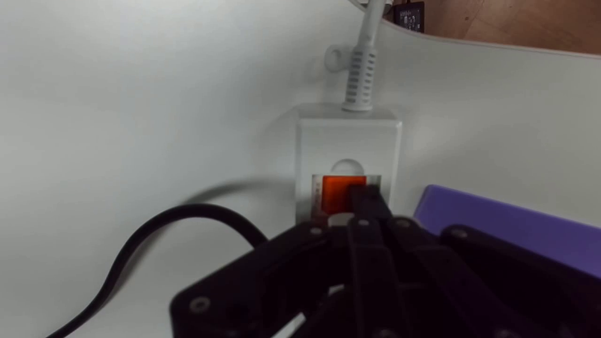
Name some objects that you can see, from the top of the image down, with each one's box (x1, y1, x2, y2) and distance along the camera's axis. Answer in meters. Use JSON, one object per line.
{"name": "white power strip", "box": [294, 104, 401, 223], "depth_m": 0.159}
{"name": "purple box", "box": [414, 185, 601, 277], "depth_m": 0.230}

